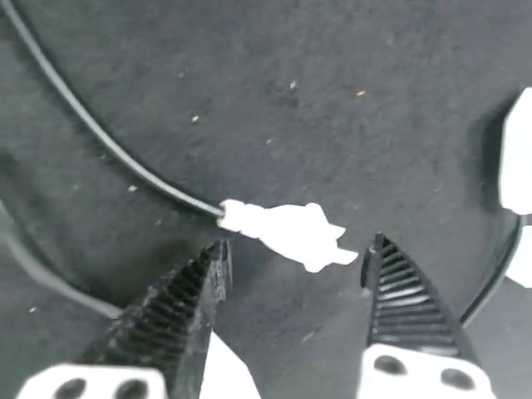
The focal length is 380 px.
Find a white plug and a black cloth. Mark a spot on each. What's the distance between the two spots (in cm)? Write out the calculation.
White plug: at (287, 232), depth ≈ 15.0 cm
Black cloth: at (349, 75), depth ≈ 13.1 cm
Difference in the image plane ≈ 6.0 cm
Depth difference = 15.0 - 13.1 = 1.9 cm
Straight-line distance = √(difference in the image plane² + depth difference²) = √(6.0² + 1.9²) = 6.3 cm
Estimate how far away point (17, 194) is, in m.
0.10
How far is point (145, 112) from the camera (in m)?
0.11
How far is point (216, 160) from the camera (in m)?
0.12
